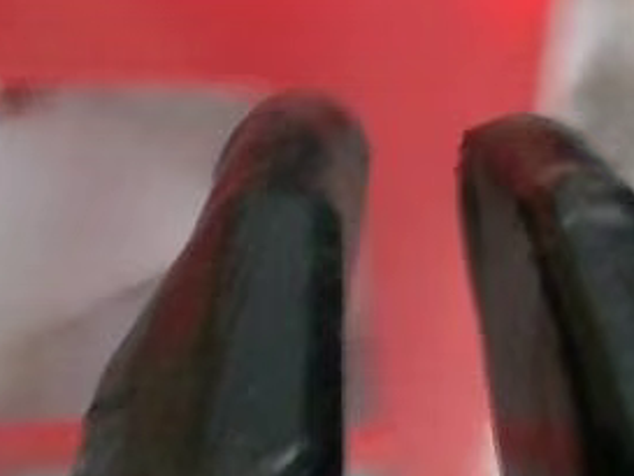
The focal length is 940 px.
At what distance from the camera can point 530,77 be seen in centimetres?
26.3

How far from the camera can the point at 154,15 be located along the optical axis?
231 mm

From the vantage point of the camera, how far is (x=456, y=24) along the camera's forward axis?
23.4 centimetres

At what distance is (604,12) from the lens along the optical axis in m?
0.781

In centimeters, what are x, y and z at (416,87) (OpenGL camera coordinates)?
(2.7, 4.1, -25.1)

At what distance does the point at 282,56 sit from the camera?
242mm

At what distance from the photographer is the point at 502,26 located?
0.240 meters

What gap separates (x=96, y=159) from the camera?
0.735 metres

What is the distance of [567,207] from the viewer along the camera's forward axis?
0.070 meters

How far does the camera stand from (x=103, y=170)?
2.394 ft
